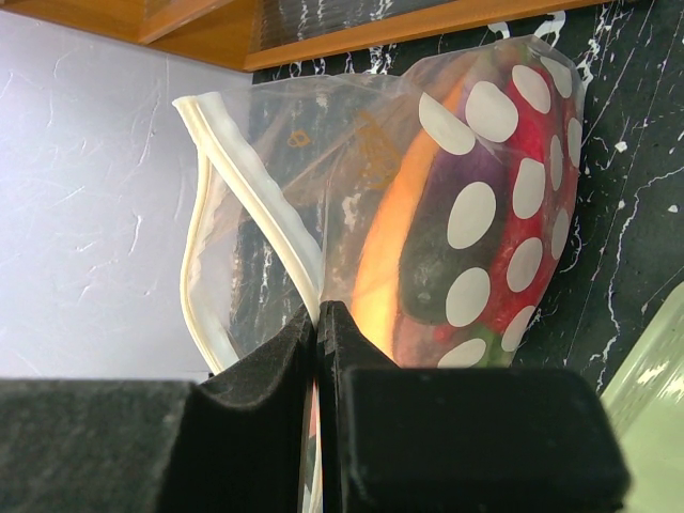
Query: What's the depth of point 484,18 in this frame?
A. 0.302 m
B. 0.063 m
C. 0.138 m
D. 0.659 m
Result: A
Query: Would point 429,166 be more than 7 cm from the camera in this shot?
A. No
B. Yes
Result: B
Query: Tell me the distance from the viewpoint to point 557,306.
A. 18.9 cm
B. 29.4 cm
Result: B
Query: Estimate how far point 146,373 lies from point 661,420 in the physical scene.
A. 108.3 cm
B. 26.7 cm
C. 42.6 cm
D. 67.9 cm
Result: D
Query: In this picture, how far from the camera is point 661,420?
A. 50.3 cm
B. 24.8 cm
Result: B
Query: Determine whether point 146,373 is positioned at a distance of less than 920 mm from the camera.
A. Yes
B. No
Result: A
